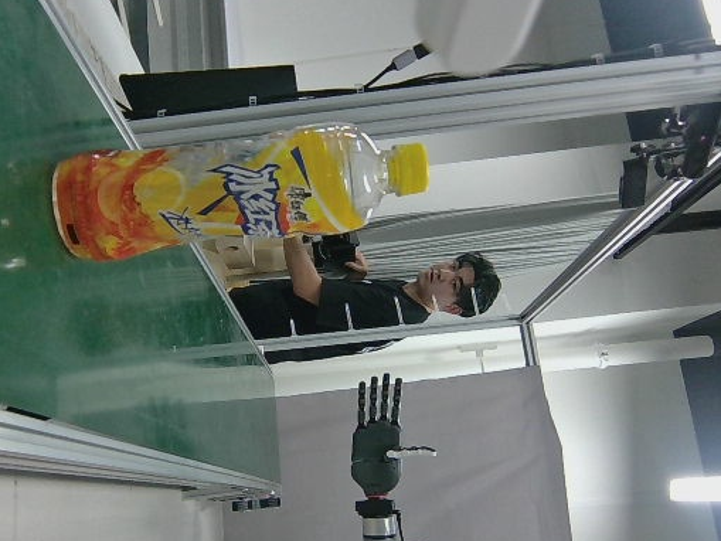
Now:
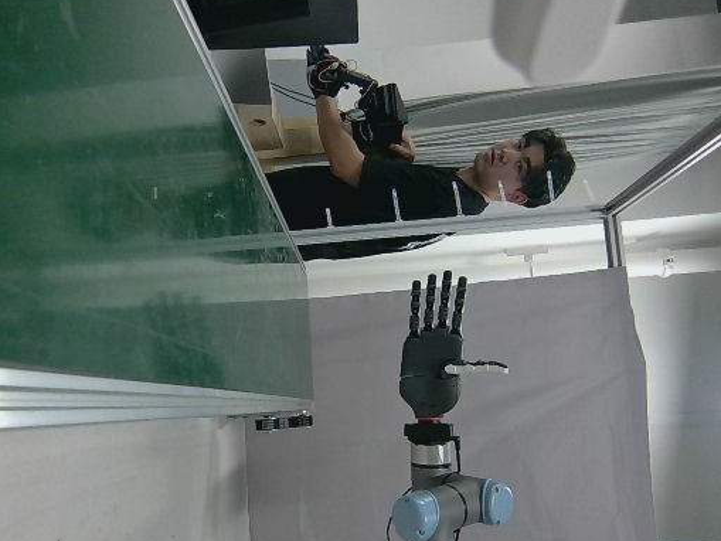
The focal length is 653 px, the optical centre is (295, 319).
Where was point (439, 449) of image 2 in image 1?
[385, 522]
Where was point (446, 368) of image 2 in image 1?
[388, 453]
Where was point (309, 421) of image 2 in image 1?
[277, 502]
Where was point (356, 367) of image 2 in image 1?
[318, 455]
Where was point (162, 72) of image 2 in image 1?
[178, 280]
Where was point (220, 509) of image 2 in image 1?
out of view
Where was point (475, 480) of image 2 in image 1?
out of view
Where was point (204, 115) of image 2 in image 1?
[199, 291]
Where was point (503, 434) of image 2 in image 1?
[446, 511]
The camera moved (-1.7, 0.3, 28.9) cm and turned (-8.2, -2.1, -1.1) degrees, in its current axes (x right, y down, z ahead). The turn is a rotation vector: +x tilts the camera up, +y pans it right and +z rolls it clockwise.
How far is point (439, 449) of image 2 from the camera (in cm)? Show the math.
Same point in image 1: (385, 522)
Lens distortion: small
Corrected for the turn = (385, 522) rotated by (8.2, 2.1, 1.1) degrees = (403, 426)
Parallax in x = 403 - 439 = -36 px
Pixels from centre = 403 - 295 = 108 px
Depth = (focal length * move right - pixels from centre * move ahead) / parallax = (653 * (-1.7) - 108 * 28.9) / (-36) = (-1110.1 - 3121.2) / (-36) = -4231.3 / (-36) = 117.5 cm
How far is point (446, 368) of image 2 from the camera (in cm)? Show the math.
Same point in image 1: (388, 453)
Lens distortion: small
Corrected for the turn = (388, 453) rotated by (8.2, 2.1, 1.1) degrees = (409, 360)
Parallax in x = 409 - 446 = -37 px
Pixels from centre = 409 - 295 = 114 px
Depth = (focal length * move right - pixels from centre * move ahead) / parallax = (653 * (-1.7) - 114 * 28.9) / (-37) = (-1110.1 - 3294.6) / (-37) = -4404.7 / (-37) = 119.0 cm
